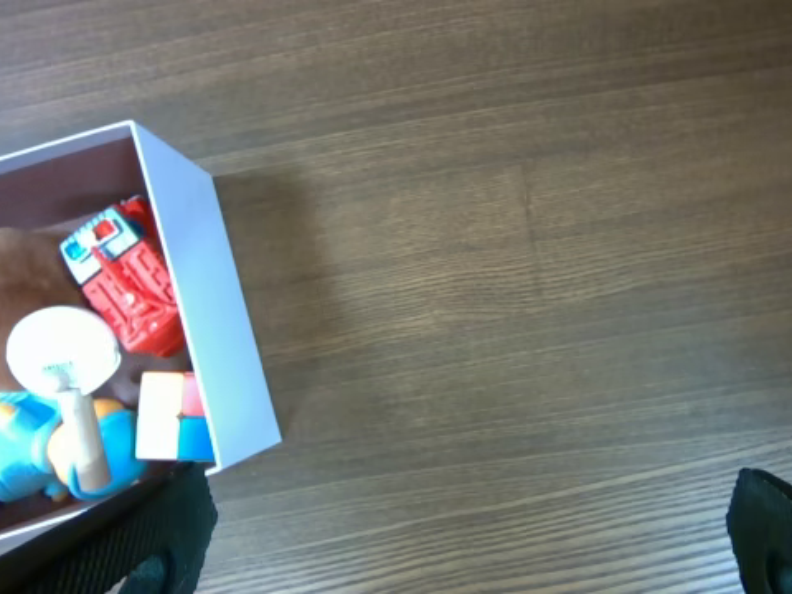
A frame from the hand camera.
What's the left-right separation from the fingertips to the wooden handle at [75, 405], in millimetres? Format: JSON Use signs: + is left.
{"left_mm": 213}
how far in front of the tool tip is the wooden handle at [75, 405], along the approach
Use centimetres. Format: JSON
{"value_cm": 16.1}
